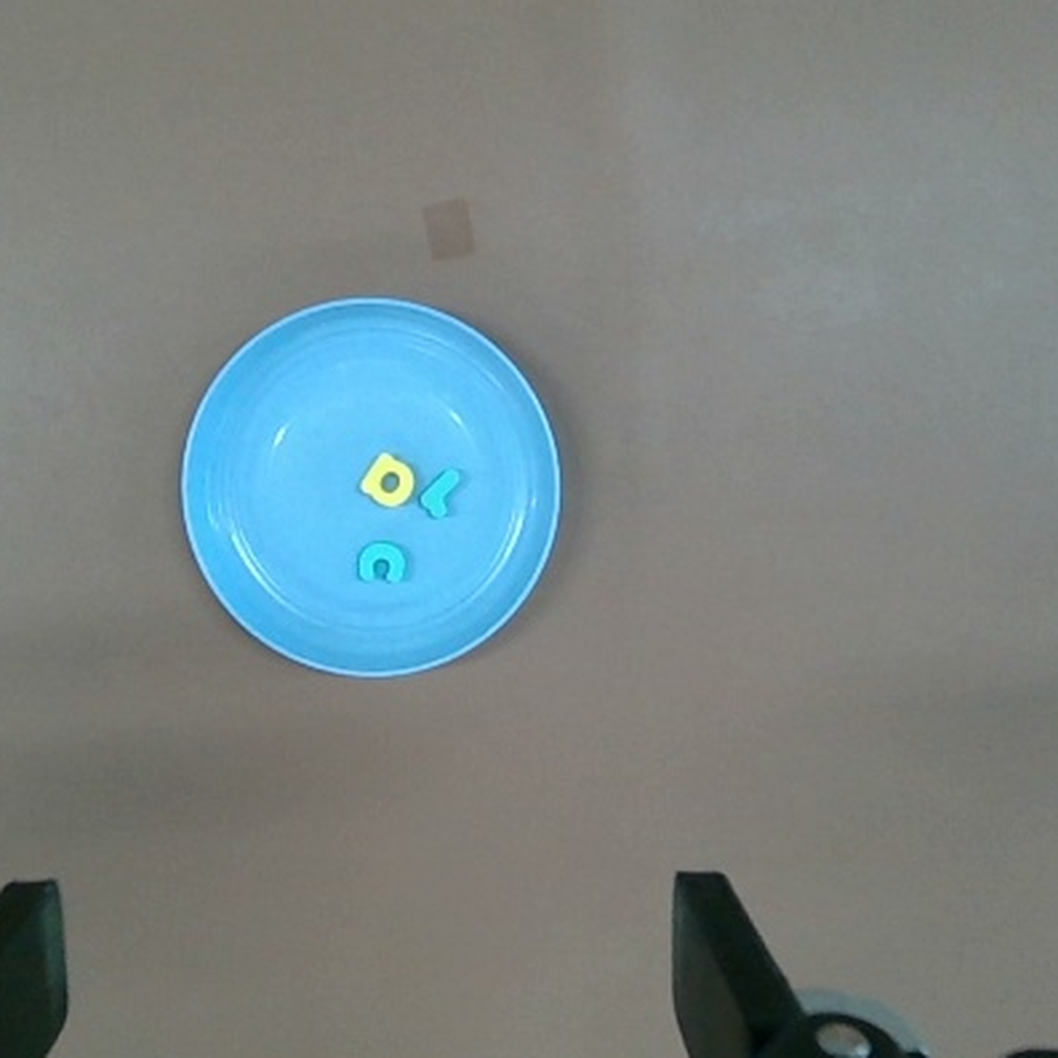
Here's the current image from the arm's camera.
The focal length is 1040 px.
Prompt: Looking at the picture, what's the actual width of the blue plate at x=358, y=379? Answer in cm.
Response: 19.7

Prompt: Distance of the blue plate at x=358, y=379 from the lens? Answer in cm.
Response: 55.2

